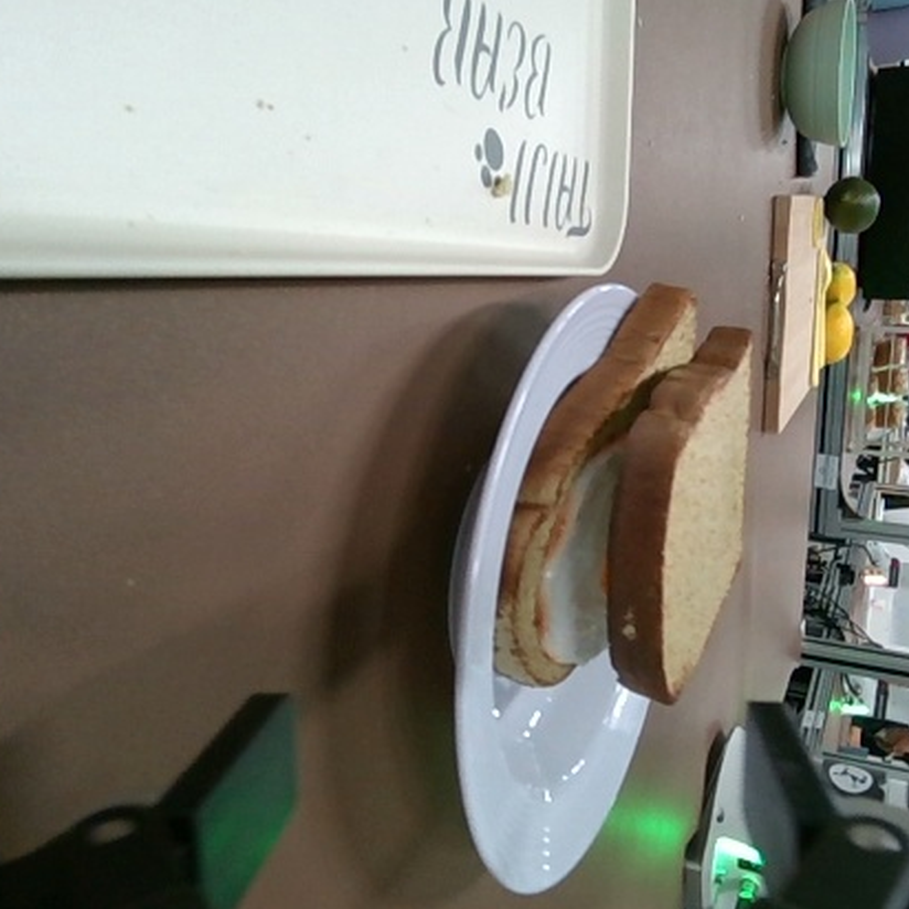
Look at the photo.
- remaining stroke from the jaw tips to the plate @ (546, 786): 14.7 cm
